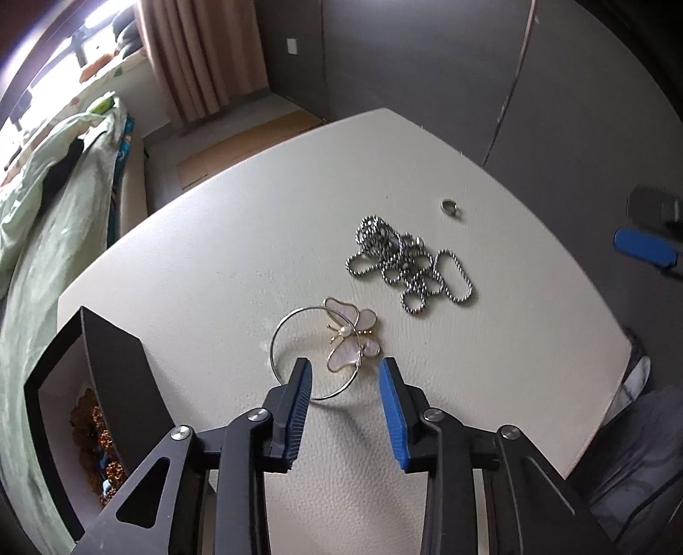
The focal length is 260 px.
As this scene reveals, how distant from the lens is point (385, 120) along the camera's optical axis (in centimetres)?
22.9

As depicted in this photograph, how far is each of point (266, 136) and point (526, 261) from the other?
3.744ft

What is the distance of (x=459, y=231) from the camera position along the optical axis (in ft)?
0.549

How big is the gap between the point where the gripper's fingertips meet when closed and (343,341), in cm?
1.3

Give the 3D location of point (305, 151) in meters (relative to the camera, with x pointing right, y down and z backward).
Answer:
(-0.035, -0.131, -0.209)

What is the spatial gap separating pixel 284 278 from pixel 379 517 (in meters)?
0.145

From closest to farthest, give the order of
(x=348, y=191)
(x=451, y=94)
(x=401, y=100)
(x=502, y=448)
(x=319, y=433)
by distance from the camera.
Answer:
(x=502, y=448), (x=319, y=433), (x=348, y=191), (x=451, y=94), (x=401, y=100)

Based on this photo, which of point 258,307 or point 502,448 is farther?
point 258,307

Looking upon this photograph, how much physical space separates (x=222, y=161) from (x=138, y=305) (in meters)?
0.997

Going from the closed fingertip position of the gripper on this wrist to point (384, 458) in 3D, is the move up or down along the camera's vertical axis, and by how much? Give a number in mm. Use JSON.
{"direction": "down", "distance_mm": 45}

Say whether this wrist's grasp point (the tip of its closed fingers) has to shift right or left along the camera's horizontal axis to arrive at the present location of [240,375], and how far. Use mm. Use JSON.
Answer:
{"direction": "left", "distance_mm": 56}

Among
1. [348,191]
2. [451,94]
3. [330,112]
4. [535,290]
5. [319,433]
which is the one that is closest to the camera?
[319,433]

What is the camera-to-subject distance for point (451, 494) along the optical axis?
0.044 metres

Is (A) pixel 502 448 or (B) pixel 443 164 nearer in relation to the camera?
(A) pixel 502 448

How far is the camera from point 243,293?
0.152 meters

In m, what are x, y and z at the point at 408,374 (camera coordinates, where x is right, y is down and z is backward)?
(0.034, 0.040, -0.130)

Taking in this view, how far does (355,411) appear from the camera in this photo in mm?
123

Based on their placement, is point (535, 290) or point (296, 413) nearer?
point (296, 413)

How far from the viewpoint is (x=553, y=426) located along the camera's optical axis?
107 mm

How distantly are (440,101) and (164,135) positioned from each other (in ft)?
4.746

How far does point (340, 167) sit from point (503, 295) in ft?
0.514

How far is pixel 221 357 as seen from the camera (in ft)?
0.445

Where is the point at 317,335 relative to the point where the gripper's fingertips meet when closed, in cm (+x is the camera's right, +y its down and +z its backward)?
(-1.4, -1.4, -0.9)

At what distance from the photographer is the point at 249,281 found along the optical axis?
0.156m

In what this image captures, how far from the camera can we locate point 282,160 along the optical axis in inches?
8.07

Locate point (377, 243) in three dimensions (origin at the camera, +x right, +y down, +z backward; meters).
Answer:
(0.020, -0.032, -0.155)

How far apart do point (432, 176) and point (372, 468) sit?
0.207 metres
